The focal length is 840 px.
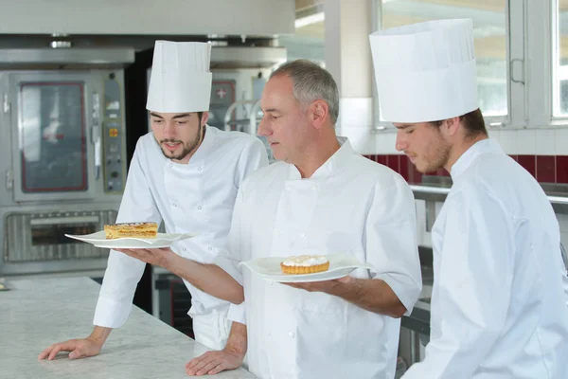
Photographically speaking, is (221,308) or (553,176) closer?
(221,308)

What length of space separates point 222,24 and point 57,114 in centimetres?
117

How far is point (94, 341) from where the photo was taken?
2199mm

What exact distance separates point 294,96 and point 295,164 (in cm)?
18

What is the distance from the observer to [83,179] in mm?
5219

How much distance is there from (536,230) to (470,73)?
0.40 meters

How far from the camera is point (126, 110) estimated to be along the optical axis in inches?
218

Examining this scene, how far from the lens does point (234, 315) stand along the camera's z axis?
7.55ft

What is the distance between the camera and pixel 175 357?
2.09 m

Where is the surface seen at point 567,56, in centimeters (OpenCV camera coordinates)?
(126, -59, 372)

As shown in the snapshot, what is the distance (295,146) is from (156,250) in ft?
1.43

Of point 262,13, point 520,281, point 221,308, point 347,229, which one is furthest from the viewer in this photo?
point 262,13

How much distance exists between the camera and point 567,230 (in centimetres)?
355

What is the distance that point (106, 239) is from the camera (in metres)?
2.01

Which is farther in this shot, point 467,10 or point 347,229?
point 467,10

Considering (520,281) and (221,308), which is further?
(221,308)

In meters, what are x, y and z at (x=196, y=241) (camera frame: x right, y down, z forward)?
(-0.27, 0.16, 2.57)

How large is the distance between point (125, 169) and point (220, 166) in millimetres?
2868

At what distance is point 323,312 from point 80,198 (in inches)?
136

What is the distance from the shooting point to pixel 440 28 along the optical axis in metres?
1.69

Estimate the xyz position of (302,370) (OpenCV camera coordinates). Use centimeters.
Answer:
(5, 44, 205)

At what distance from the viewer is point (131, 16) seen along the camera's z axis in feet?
16.9

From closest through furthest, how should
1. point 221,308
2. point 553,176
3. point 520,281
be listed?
point 520,281
point 221,308
point 553,176
